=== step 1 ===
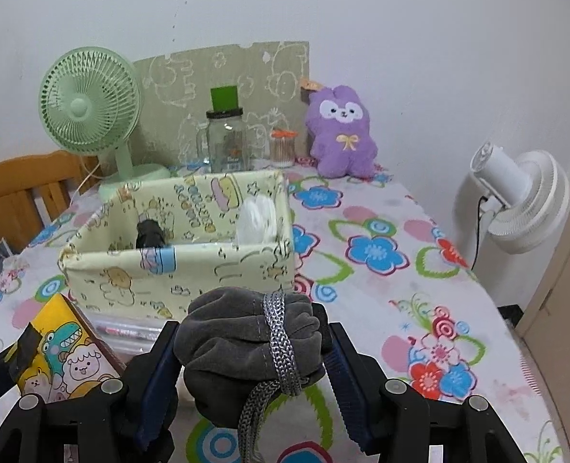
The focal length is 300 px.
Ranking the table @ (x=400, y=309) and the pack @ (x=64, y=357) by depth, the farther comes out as the table.
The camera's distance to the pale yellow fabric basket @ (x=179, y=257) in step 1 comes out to 20cm.
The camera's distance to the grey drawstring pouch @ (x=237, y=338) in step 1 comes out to 10cm.
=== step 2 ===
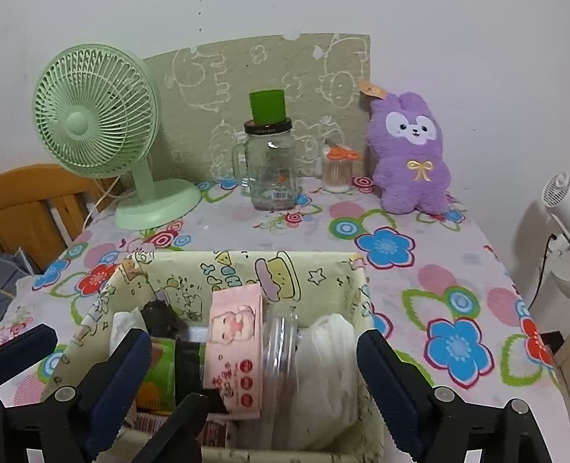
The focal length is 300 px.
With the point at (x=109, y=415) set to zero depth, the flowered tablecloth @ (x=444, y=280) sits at 26cm.
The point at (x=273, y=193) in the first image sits 33cm from the camera.
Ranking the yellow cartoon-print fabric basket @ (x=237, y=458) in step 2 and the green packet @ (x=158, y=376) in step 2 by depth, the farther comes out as the green packet.
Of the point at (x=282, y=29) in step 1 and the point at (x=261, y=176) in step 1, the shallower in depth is the point at (x=261, y=176) in step 1.
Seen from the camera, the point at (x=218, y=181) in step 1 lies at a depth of 33cm.
